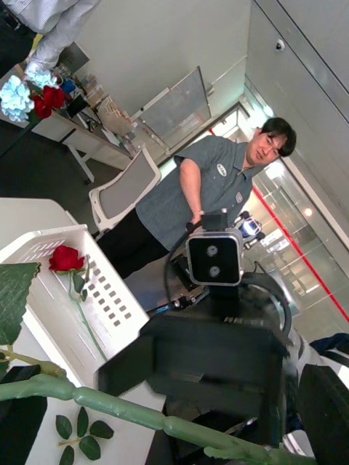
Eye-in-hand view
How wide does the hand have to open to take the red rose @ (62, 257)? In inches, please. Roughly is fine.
~3 inches

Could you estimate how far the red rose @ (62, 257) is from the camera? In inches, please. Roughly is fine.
~29 inches

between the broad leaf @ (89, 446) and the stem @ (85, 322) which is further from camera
the stem

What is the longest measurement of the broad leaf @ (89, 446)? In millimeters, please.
~49 millimeters

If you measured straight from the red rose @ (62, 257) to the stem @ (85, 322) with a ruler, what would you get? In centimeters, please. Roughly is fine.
~18 centimeters

